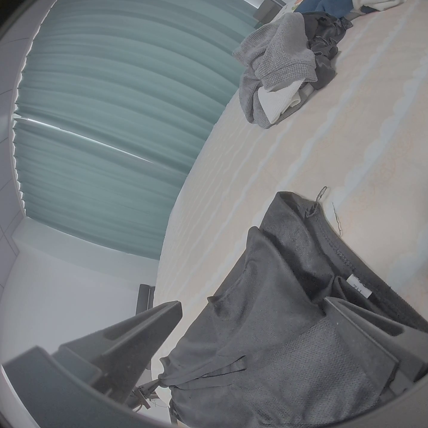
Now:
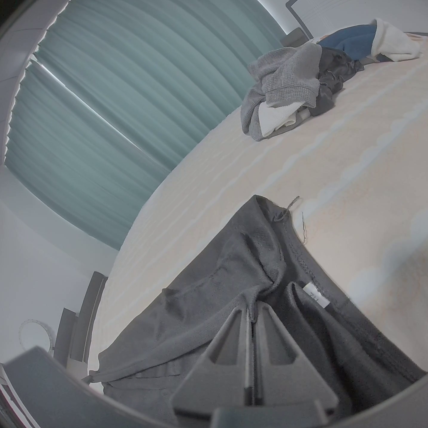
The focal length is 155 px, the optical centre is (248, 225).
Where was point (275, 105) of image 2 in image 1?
[275, 89]
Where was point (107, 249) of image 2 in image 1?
[148, 261]
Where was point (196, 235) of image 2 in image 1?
[231, 238]
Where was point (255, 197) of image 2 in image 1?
[279, 194]
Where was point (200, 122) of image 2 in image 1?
[202, 120]
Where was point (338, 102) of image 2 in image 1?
[339, 69]
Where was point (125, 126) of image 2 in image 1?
[131, 145]
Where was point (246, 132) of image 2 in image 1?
[251, 121]
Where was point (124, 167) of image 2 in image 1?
[142, 183]
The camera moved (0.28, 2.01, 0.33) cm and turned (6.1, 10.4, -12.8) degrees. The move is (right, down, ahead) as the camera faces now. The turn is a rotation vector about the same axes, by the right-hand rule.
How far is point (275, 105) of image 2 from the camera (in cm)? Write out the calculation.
In image 1: (275, 89)
Lens distortion: too large to triangulate
Estimated depth ~ 21.9 cm
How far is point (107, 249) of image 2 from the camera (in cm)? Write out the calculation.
In image 1: (148, 261)
Lens distortion: too large to triangulate
Estimated depth ~ 181.5 cm
